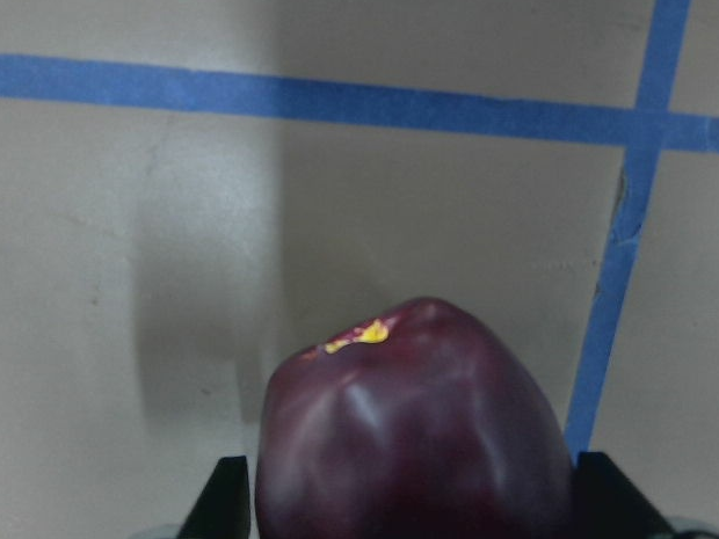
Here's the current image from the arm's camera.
Q1. Which has the larger depth value, the point at x=79, y=34 or the point at x=113, y=421? Answer in a sentence.
A1. Of the point at x=79, y=34 and the point at x=113, y=421, the one with the larger depth is the point at x=113, y=421.

Q2. How far is the point at x=113, y=421 to the point at x=79, y=34? Answer in a sentence.
A2. The actual distance between the point at x=113, y=421 and the point at x=79, y=34 is close to 104 mm.

Q3. How far from the camera would you say the point at x=670, y=36 is? Answer in a sentence.
A3. The camera is separated from the point at x=670, y=36 by 142 mm.

